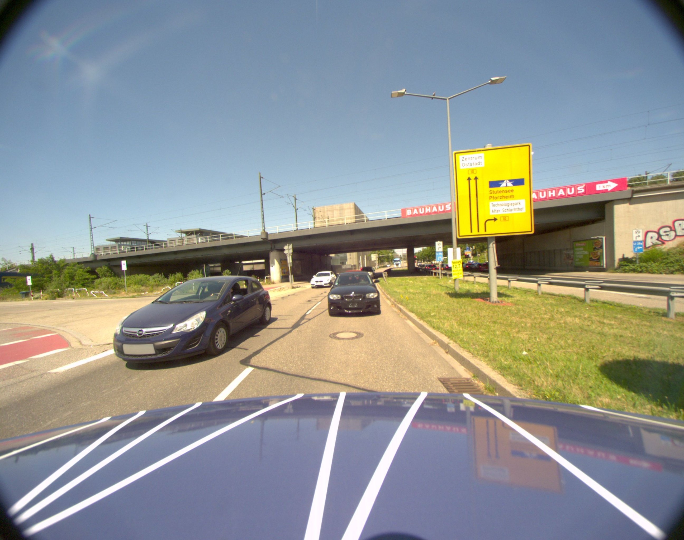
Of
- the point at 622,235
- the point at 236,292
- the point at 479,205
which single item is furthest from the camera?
the point at 622,235

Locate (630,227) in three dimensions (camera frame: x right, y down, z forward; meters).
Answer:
(23.63, -3.69, 19.80)

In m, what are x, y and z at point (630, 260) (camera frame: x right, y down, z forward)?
(23.68, -1.04, 19.84)

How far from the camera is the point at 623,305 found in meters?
8.53

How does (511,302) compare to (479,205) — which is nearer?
(479,205)

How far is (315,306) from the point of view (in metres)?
10.8

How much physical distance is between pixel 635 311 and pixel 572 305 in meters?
1.33

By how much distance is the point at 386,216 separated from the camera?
26.9 metres

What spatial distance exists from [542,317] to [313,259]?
43034 mm

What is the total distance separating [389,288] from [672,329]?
1122cm

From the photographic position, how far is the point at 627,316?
20.5 ft

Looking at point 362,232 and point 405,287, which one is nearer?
point 405,287

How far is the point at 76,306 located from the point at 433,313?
24.3 meters

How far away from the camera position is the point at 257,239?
33.6 metres

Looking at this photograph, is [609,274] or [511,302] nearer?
[511,302]

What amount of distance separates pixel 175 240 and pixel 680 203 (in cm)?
5818

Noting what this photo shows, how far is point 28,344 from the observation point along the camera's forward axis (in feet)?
22.2

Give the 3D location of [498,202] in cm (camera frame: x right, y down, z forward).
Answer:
(525, -239, 815)

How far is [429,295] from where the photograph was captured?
1126 centimetres

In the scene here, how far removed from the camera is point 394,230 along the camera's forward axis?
94.2 feet

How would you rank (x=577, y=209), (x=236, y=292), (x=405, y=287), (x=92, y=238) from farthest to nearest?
(x=92, y=238)
(x=577, y=209)
(x=405, y=287)
(x=236, y=292)

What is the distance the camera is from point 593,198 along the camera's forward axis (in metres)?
20.3

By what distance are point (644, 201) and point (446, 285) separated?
18.6 meters
